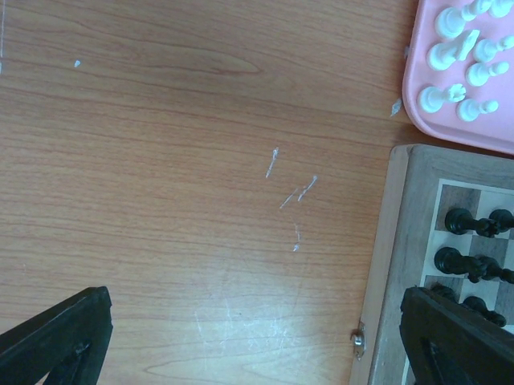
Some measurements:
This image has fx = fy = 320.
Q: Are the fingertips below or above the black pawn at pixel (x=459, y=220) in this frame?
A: below
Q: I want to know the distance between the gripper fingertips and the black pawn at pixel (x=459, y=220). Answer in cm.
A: 16.8 centimeters
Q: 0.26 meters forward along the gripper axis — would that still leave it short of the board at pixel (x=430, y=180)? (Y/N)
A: N
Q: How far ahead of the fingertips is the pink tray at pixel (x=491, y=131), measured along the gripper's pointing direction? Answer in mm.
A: 157 millimeters
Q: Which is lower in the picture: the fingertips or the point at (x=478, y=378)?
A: the point at (x=478, y=378)
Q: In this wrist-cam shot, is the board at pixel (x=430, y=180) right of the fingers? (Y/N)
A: Y
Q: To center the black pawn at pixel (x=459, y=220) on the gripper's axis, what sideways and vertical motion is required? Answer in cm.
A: right by 13.0 centimeters, down by 2.8 centimeters
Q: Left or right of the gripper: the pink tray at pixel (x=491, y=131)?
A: right
